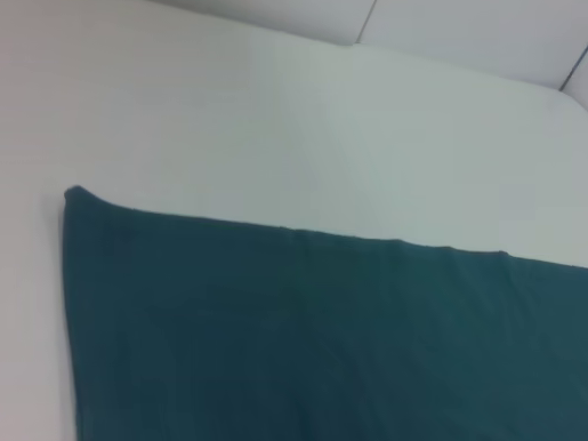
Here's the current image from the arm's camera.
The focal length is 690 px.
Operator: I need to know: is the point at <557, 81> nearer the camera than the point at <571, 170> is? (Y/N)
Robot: N
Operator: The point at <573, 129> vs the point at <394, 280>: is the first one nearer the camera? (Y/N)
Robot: N
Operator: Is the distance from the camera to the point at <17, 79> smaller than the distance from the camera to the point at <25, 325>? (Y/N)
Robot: N
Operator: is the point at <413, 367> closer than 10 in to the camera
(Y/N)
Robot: N
